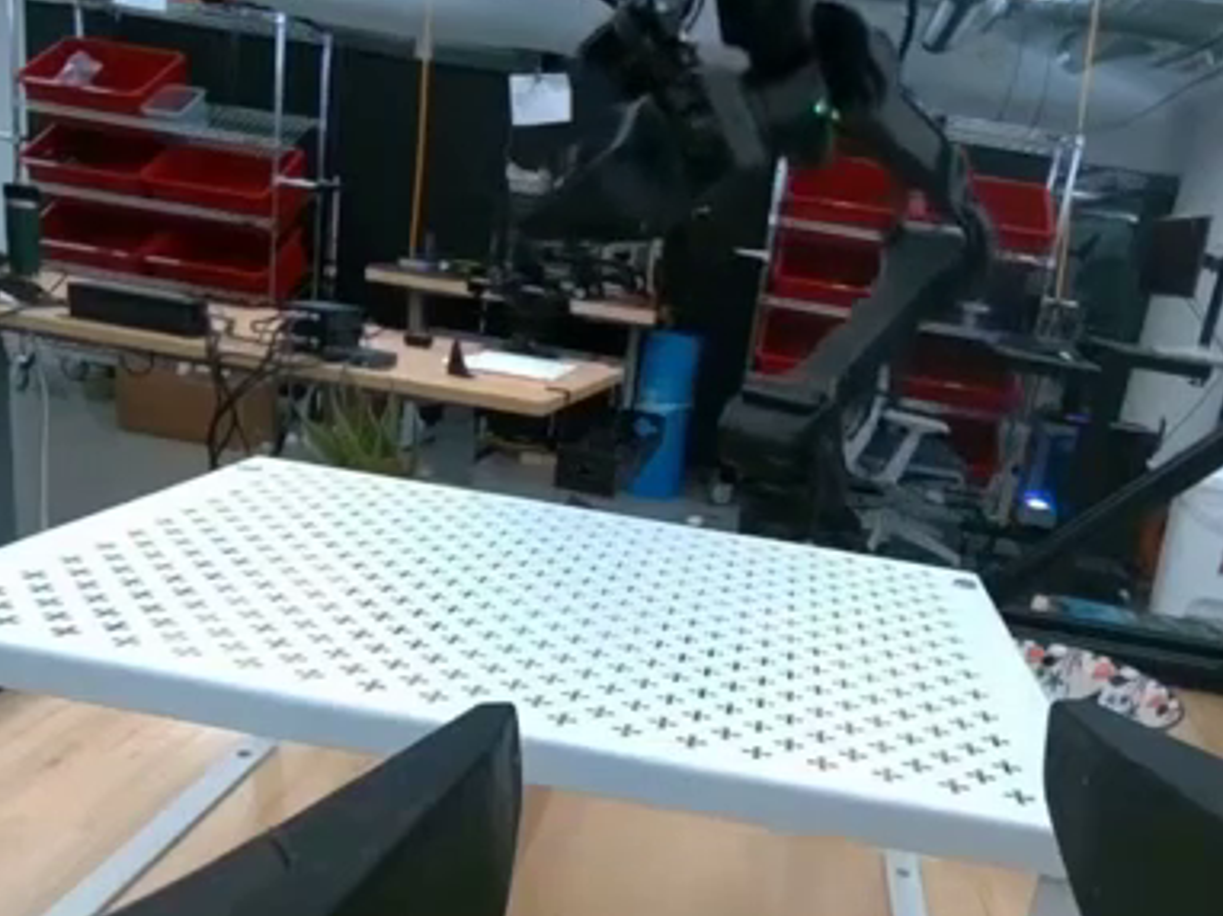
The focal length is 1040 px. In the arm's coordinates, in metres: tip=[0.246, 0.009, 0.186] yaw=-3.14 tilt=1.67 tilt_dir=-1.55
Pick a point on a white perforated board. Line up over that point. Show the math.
White perforated board: at (312, 603)
Going straight down, the gripper lands: below the picture
Offset right in the picture ≈ -0.115 m
Offset up in the picture ≈ 0.183 m
Picture right, in the arm's axes = (cos(yaw), sin(yaw)) = (cos(-3.14), sin(-3.14)) = (-1.000, -0.002)
Picture up, in the arm's axes = (-sin(yaw), cos(yaw)) = (0.002, -1.000)
Move = offset right · picture right + offset up · picture up = -0.115 · (-1.000, -0.002) + 0.183 · (0.002, -1.000) = (0.115, -0.183) m
New position = tip + move = (0.246, 0.009) + (0.115, -0.183) = (0.361, -0.174) m
Length of the move = √(0.115² + (-0.183)²) = 0.216 m
Lined up before the move (within 0.02 m)? 0.216 ≥ 0.02, so no
